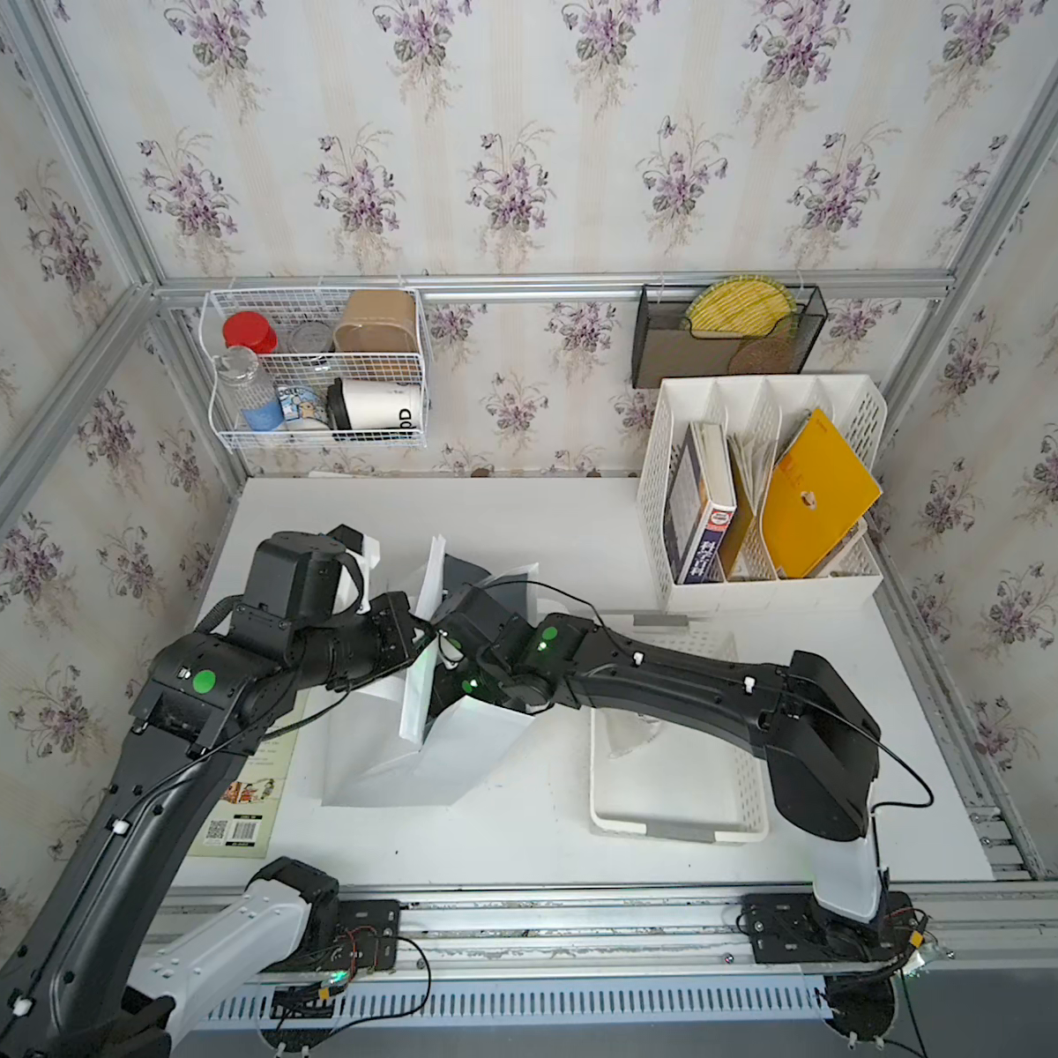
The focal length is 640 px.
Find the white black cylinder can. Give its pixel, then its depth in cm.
(350, 405), 93.5 cm
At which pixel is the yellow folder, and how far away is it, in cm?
(823, 489), 98.5 cm
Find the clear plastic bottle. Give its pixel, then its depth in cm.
(246, 397), 92.4 cm
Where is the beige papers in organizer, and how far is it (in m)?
(752, 451), 0.943 m
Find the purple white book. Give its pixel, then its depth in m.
(696, 520), 0.899 m
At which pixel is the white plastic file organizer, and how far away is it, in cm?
(757, 493), 88.6 cm
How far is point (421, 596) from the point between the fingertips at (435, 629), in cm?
3.7
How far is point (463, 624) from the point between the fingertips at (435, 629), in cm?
4.8
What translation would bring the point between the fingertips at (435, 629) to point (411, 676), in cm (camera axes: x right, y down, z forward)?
-1.5, 3.7, -5.4
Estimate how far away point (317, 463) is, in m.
1.245
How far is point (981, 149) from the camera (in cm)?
84.6
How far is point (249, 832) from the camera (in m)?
0.820
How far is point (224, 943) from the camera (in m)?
0.535
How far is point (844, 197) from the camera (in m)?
0.898
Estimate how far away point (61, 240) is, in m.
0.794
